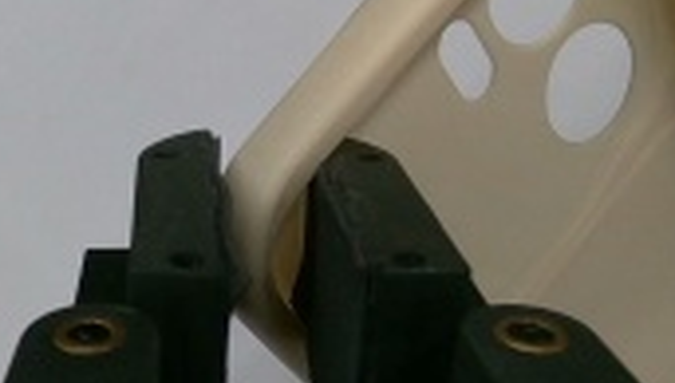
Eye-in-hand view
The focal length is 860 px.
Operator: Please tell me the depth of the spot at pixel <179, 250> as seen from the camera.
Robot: The picture puts the spot at pixel <179, 250> at a depth of 8.4 centimetres.
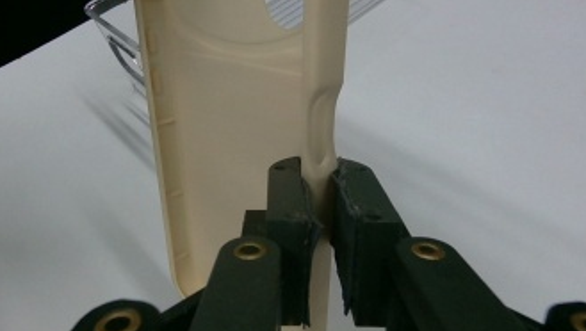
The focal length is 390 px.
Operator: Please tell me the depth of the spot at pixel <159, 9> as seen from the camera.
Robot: The picture puts the spot at pixel <159, 9> at a depth of 10.8 centimetres.
